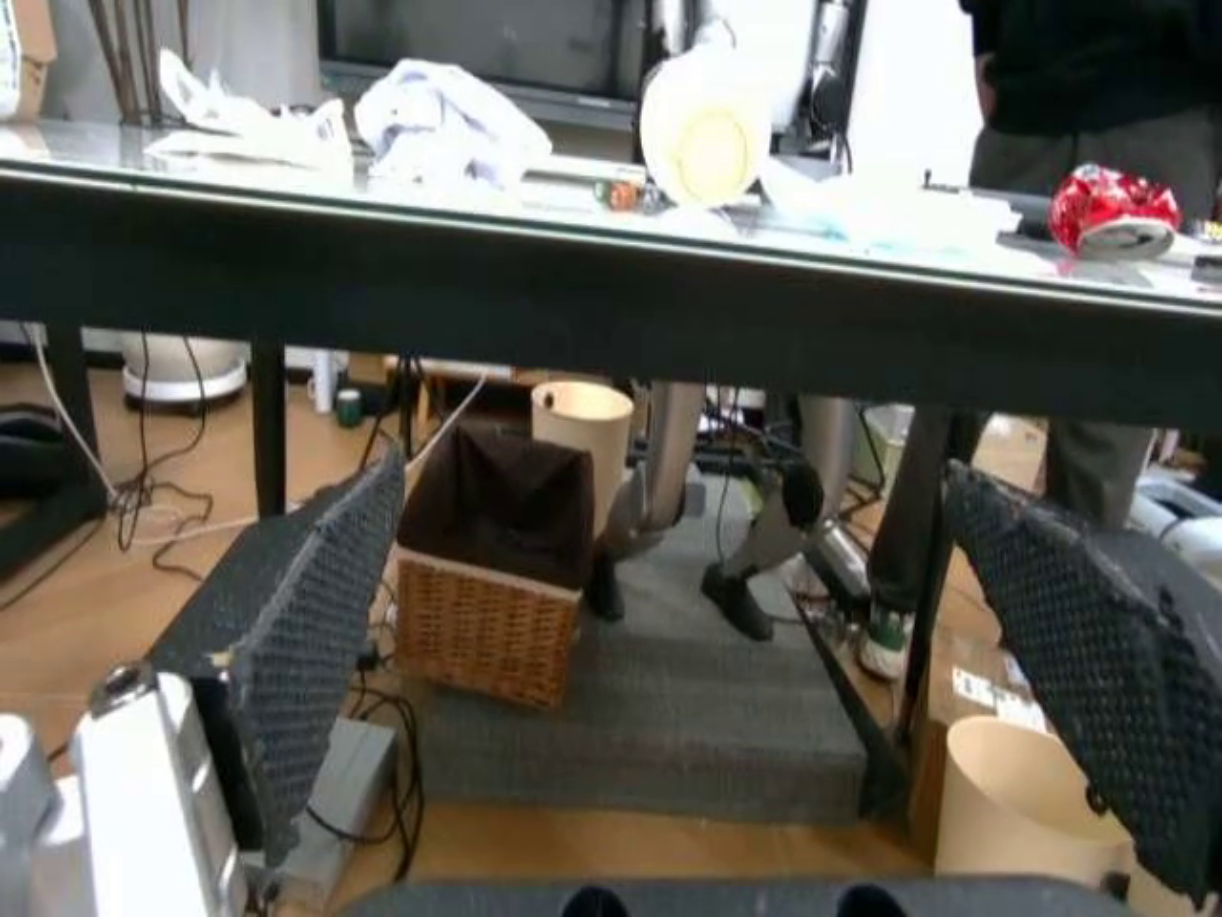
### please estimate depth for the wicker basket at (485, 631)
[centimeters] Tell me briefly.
From the viewpoint of this photo, the wicker basket at (485, 631) is 101.6 centimeters away.

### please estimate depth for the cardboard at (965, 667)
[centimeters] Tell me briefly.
From the viewpoint of this photo, the cardboard at (965, 667) is 111.9 centimeters away.

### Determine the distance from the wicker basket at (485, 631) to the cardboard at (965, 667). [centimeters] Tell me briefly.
The distance separating the wicker basket at (485, 631) and the cardboard at (965, 667) is roughly 86.2 centimeters.

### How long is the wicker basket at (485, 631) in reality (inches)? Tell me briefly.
The span of the wicker basket at (485, 631) along its longest direction is 11.0 inches.

